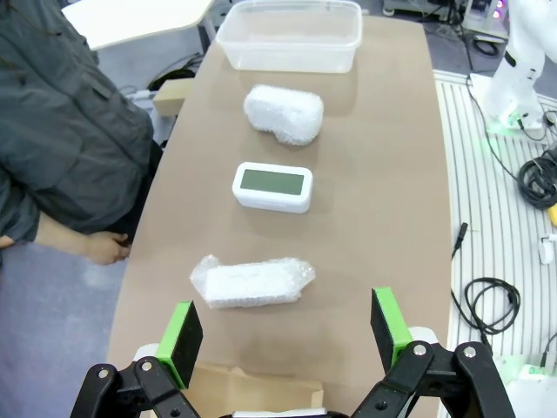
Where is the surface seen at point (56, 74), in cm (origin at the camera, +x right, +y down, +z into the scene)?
(-46.7, -28.9, 49.0)

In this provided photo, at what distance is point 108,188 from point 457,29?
2.610 metres

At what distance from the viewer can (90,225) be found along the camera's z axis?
0.694 metres

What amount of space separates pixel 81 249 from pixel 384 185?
686 millimetres

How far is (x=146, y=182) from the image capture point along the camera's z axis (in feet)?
2.681

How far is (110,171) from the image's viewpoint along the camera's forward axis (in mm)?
667

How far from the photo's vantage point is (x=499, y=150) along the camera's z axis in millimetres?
714

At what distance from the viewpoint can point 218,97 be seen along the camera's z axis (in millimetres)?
703

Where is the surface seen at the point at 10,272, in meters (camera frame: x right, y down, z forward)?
(-1.919, 0.409, 1.621)

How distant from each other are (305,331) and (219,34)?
2.159 feet

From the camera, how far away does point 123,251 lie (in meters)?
0.746

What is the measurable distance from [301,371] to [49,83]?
0.730 meters

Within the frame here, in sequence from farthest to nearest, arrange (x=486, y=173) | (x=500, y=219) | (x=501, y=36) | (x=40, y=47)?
(x=501, y=36) → (x=486, y=173) → (x=500, y=219) → (x=40, y=47)

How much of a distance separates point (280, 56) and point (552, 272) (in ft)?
2.784

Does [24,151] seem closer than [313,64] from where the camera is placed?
Yes

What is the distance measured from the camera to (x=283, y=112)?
1.853 feet

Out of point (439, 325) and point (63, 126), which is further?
point (63, 126)

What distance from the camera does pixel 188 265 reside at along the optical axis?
0.554 meters

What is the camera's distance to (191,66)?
2.130 m

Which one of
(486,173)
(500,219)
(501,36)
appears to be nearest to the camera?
(500,219)

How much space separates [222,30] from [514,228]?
0.859 metres

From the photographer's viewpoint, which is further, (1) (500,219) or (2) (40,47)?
(1) (500,219)

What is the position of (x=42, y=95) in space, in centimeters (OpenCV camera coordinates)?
(-47.1, -23.4, 46.3)
